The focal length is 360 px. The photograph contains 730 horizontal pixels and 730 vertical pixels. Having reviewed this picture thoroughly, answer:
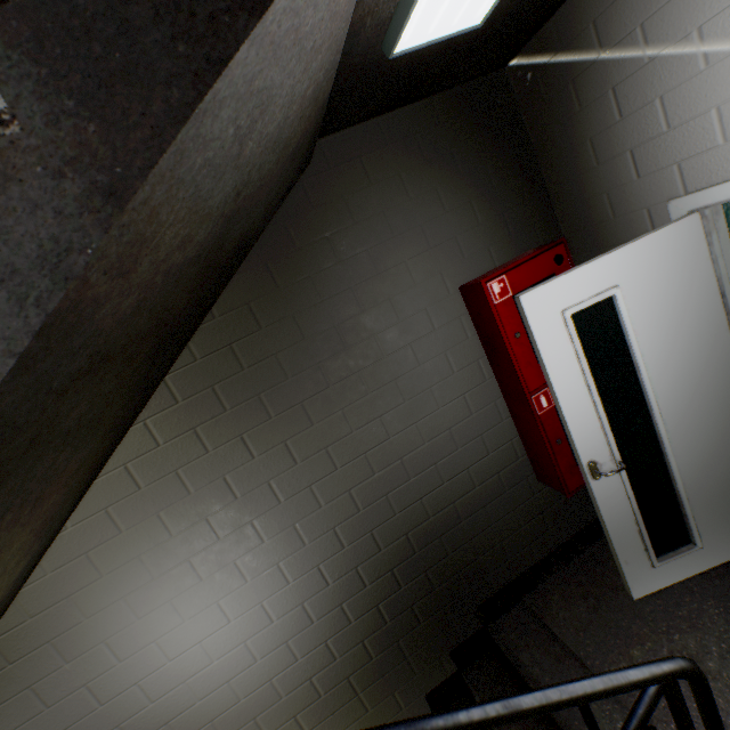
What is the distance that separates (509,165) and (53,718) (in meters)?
4.32

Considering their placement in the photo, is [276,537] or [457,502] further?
[457,502]

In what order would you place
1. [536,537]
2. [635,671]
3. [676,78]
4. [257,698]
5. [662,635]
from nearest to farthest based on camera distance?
1. [635,671]
2. [676,78]
3. [662,635]
4. [257,698]
5. [536,537]

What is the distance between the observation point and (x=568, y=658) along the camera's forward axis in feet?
7.11

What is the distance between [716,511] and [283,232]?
3.07 m

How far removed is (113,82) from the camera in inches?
24.4

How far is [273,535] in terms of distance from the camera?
7.45ft

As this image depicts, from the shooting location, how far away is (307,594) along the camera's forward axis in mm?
2361

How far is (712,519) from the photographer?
2195 millimetres

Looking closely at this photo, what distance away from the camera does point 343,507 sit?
7.81 feet

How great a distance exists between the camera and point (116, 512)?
203cm

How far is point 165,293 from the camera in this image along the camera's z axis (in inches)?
44.9

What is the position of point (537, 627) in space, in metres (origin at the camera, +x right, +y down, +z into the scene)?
(1.14, 1.73, 2.40)

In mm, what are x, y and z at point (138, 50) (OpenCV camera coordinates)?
(-388, -539, 625)

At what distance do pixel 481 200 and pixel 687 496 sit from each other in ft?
7.27

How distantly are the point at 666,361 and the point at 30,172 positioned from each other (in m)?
2.61

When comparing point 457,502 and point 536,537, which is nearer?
point 457,502

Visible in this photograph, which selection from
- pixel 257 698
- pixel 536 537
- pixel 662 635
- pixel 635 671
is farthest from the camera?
pixel 536 537

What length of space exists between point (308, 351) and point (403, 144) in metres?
1.43

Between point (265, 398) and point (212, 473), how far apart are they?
1.74 ft

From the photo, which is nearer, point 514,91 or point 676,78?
point 676,78

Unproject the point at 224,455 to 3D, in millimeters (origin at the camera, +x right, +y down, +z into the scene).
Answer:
(-831, 535, 2152)

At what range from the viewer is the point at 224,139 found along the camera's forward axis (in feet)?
2.76
